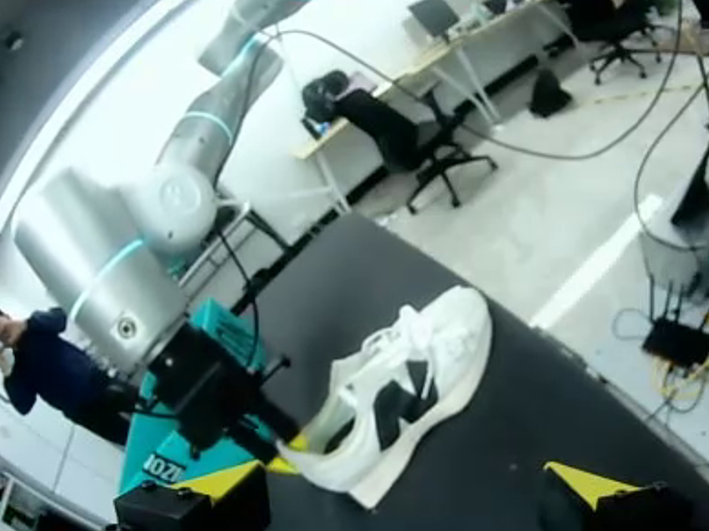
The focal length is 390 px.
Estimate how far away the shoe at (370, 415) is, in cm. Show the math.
True span ≈ 28.2 cm
Endpoints: (312, 481), (480, 295)
Apparent span = √((480 − 312)² + (481 − 295)²) = 251 px
Distance from the camera = focal length × true span ÷ apparent span = 390 × 28.2 ÷ 251 = 43.8 cm
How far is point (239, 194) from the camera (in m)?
2.91
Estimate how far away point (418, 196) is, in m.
2.74
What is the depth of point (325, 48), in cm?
259.5
